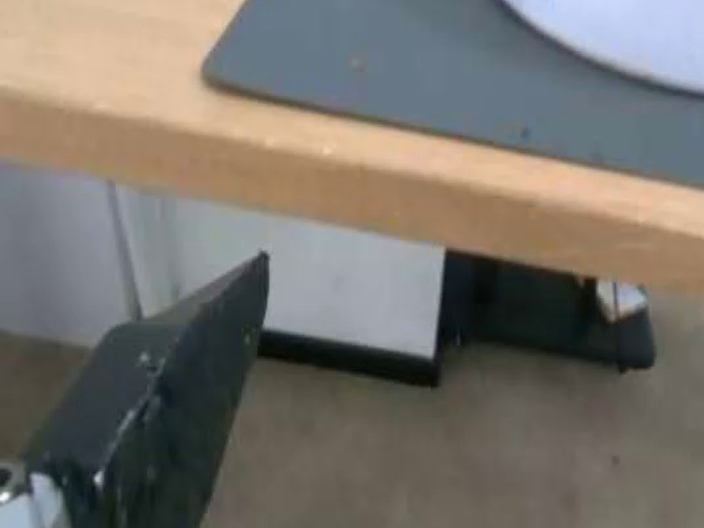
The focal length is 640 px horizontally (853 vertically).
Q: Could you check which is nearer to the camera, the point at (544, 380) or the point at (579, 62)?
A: the point at (579, 62)
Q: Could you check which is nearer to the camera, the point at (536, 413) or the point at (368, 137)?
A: the point at (368, 137)
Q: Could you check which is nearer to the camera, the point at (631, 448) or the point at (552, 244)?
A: the point at (552, 244)
